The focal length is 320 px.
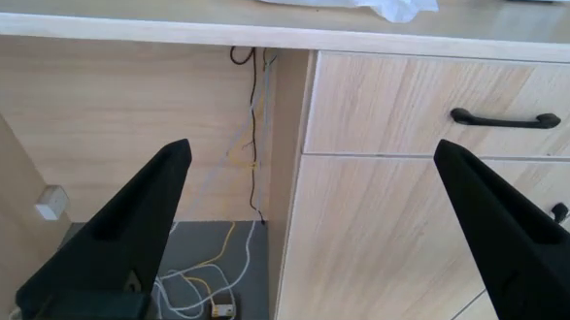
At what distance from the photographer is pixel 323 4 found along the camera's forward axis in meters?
0.29

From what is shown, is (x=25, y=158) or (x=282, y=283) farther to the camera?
(x=25, y=158)

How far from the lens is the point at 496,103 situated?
0.32m

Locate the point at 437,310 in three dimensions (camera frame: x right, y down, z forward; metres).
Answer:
(0.349, 0.345, 0.739)

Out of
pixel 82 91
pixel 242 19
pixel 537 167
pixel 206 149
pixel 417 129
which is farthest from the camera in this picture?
pixel 206 149

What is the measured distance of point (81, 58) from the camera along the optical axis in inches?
32.22

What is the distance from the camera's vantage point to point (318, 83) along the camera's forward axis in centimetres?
29.6

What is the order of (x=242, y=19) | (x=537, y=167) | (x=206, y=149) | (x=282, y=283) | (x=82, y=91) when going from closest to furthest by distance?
(x=242, y=19), (x=537, y=167), (x=282, y=283), (x=82, y=91), (x=206, y=149)

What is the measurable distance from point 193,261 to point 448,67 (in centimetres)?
108.3

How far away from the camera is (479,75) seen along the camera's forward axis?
295 mm

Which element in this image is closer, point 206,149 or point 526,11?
point 526,11

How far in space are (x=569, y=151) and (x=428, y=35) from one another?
0.25m

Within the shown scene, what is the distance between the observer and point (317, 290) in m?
0.63

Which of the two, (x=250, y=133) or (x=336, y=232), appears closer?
(x=336, y=232)

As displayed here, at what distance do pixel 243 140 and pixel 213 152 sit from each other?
11.4 cm

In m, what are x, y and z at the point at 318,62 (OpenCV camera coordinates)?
(0.029, -0.085, 0.284)

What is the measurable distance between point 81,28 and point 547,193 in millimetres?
558

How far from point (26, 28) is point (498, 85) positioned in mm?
400

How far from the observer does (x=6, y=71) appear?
32.78 inches

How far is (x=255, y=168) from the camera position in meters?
1.07

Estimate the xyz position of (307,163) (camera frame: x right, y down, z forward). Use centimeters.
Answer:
(2.5, 0.4, 36.6)

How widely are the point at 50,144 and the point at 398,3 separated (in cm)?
107.3

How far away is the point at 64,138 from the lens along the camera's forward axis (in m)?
0.98
